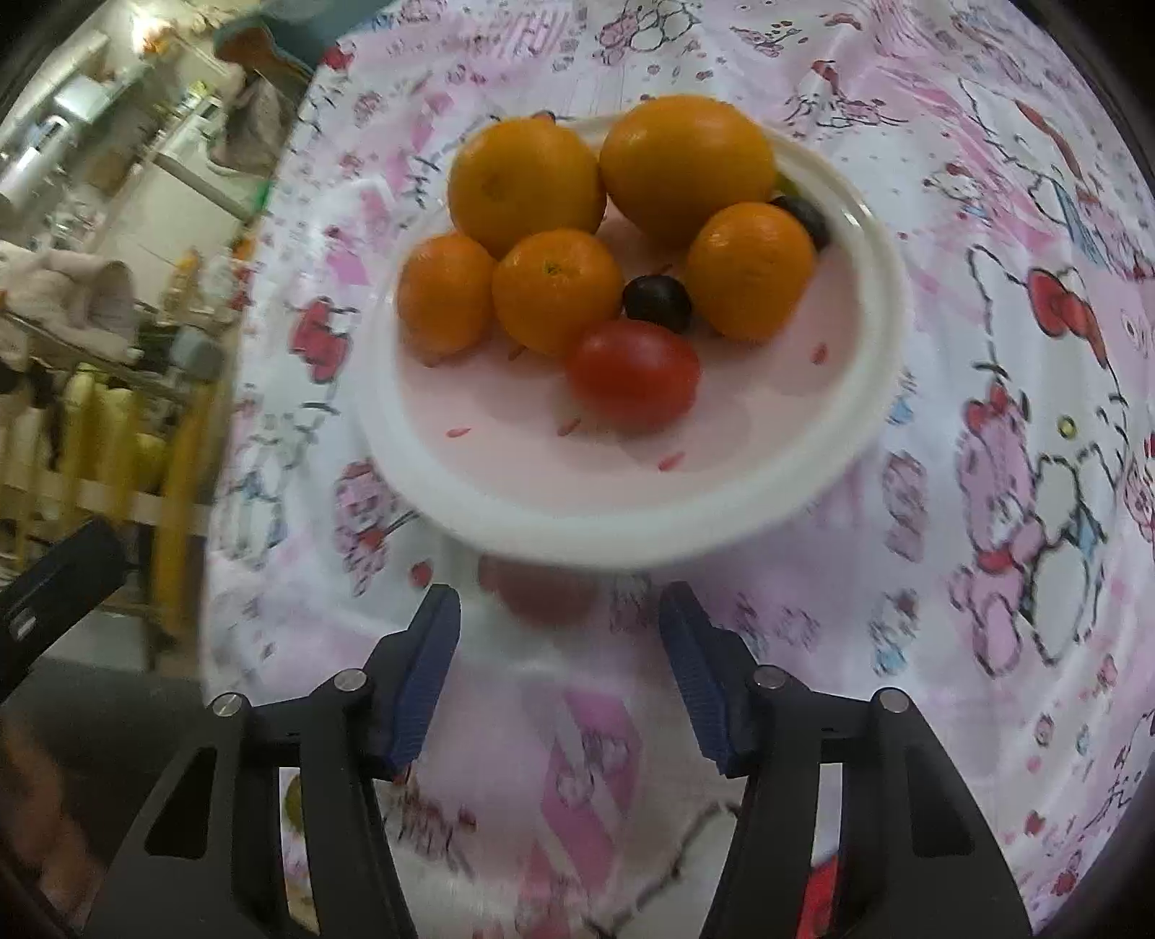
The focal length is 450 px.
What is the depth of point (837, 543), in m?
0.101
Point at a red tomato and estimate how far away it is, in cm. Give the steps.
Pixel: (636, 374)
Edges: (575, 348), (692, 405)
Apparent size = sqrt((692 - 575)^2 + (405 - 348)^2) = 130 px
Real size: about 3.7 cm
Distance from the camera = focal length * real size / apparent size = 450 * 3.7 / 130 = 12.8 cm
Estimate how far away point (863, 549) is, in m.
0.098
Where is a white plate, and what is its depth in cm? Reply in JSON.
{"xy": [874, 376], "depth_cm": 9.4}
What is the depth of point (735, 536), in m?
0.091
